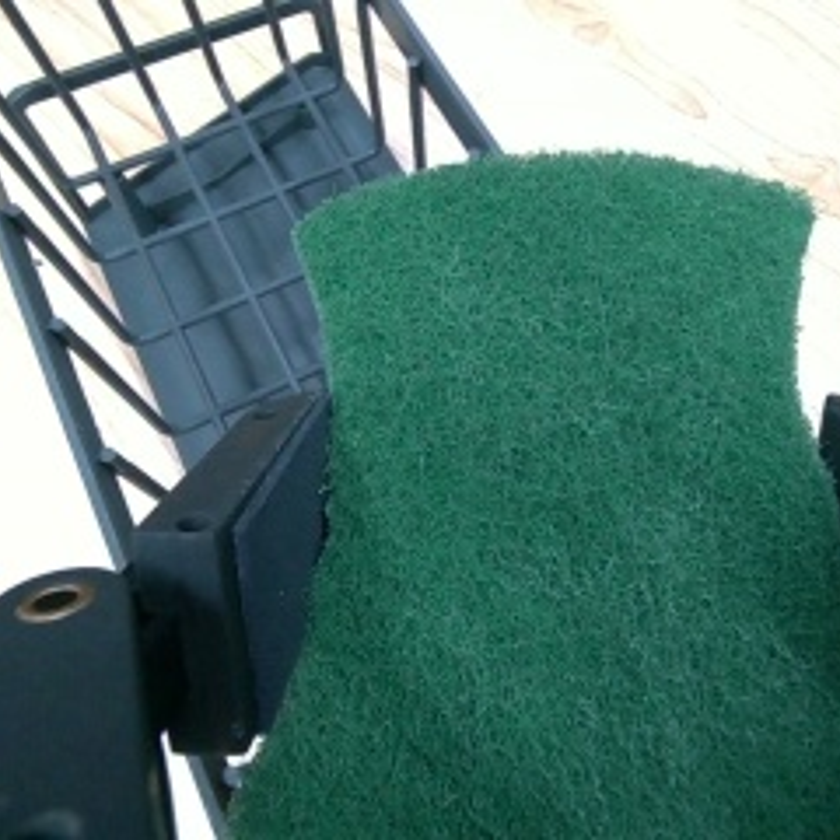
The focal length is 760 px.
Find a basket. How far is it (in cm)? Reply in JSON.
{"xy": [166, 127], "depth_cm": 21.3}
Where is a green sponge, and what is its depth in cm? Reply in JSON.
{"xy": [593, 670], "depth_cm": 7.9}
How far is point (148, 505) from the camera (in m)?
0.22
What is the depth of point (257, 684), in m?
0.07
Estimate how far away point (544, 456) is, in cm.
8.7
